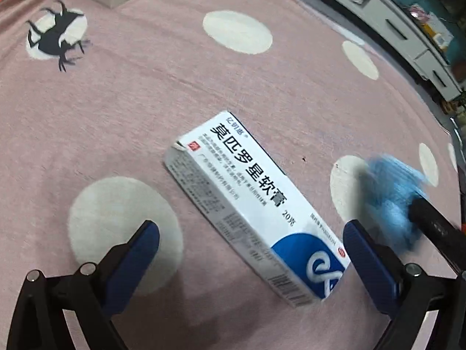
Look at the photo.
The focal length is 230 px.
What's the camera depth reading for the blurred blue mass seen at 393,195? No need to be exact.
Around 0.15 m.

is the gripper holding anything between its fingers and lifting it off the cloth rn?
No, the gripper isn't lifting anything.

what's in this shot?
A white and blue box with Chinese text lies on a pink cloth with pale dots, with two gripper fingers at the bottom and a blurry light blue thing off to the right.

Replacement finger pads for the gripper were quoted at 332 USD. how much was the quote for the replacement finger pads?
The quote was 332 USD.

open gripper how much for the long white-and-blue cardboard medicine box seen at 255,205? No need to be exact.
Around 0.05 m.

